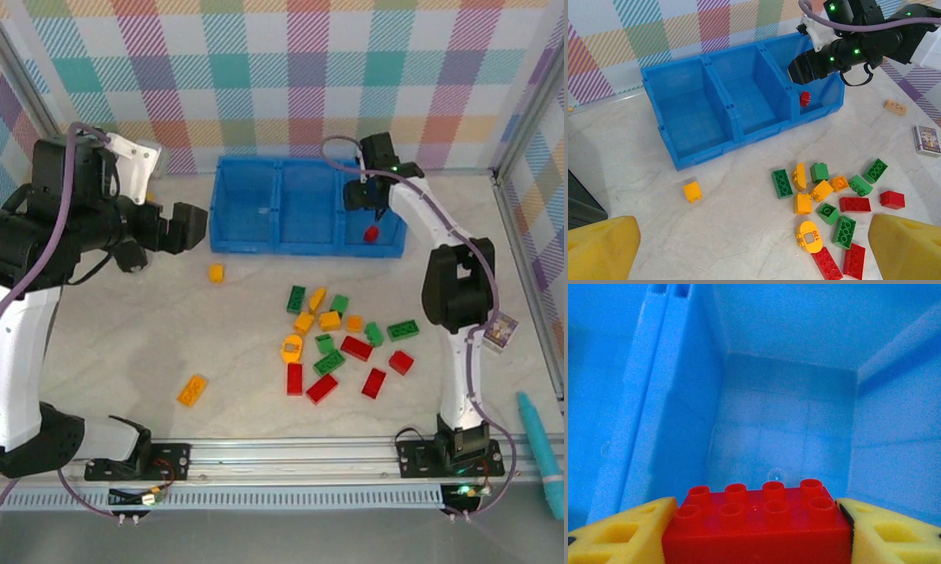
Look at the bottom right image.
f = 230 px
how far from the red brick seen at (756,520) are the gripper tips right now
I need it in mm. Approximately 18 millimeters
